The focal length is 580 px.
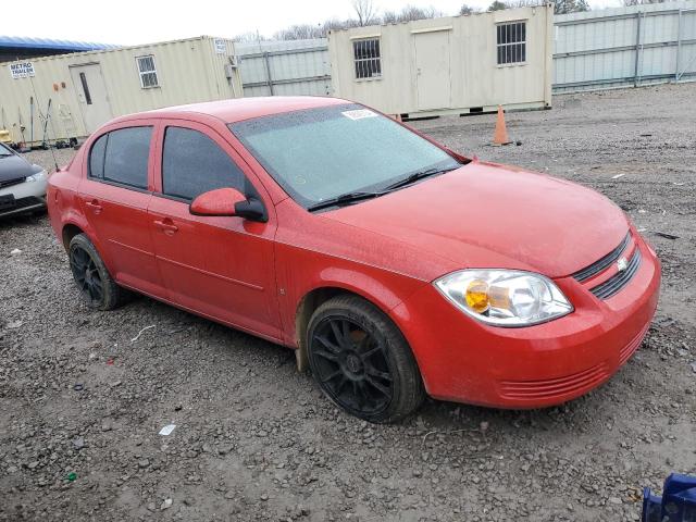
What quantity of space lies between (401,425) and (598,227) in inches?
57.0

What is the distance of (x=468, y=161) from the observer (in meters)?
4.10

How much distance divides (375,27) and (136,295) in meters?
13.5

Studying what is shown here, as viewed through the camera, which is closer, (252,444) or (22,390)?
(252,444)

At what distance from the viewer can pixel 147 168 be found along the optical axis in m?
4.13

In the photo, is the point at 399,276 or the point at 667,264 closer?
the point at 399,276

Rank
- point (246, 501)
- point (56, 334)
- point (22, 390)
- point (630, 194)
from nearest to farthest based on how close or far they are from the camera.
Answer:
point (246, 501) → point (22, 390) → point (56, 334) → point (630, 194)

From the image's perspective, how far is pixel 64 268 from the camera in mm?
6590

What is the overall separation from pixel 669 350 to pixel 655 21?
2035 cm

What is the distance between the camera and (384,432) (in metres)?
3.06

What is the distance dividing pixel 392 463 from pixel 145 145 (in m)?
2.84

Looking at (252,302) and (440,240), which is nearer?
(440,240)

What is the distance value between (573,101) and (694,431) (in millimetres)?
17388

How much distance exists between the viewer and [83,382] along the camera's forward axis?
12.9ft

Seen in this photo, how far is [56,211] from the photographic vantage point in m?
5.19

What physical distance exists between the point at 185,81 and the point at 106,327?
48.8 feet

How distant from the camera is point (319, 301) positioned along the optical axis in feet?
10.8

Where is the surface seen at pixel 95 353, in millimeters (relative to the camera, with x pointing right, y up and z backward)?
(-1885, -693, -4344)

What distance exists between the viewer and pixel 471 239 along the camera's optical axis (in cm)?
273

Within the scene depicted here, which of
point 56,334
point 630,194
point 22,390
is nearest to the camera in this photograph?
point 22,390

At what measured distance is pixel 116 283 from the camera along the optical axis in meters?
4.87

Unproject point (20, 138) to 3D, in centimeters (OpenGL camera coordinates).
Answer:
(-1157, 432, -2056)

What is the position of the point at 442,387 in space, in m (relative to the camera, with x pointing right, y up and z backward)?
(0.45, -0.60, -2.76)
